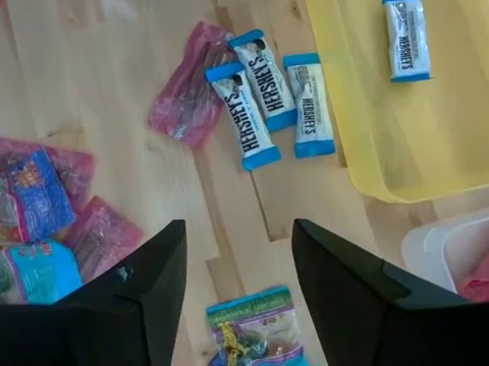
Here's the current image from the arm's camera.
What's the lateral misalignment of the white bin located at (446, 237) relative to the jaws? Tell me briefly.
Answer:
About 18.0 centimeters right.
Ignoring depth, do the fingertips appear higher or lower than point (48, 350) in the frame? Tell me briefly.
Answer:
The fingertips are higher in the frame.
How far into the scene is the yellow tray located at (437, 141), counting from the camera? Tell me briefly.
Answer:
Roughly 29.2 centimeters.
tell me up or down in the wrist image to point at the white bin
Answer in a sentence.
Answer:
Shift down, then it points at the white bin.
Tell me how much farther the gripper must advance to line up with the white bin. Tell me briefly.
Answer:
Around 14.4 centimeters to go.
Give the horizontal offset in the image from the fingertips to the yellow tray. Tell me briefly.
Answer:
Best guess: 18.5 centimeters right.
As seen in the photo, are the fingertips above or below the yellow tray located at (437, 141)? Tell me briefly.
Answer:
The fingertips appear below the yellow tray located at (437, 141) in the photo.
